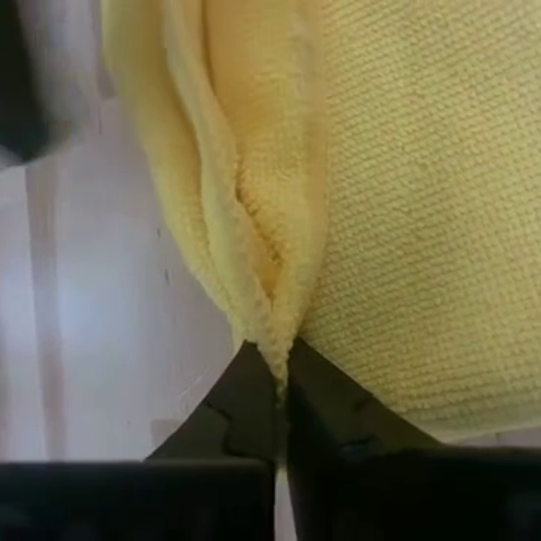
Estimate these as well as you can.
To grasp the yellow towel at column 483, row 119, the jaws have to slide right.
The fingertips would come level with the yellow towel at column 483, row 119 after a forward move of 1.0 centimetres.
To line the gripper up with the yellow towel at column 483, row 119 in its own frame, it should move 4.5 centimetres right and 5.0 centimetres up.
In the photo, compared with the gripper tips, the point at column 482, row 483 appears lower.
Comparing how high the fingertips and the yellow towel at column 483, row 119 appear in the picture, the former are lower.
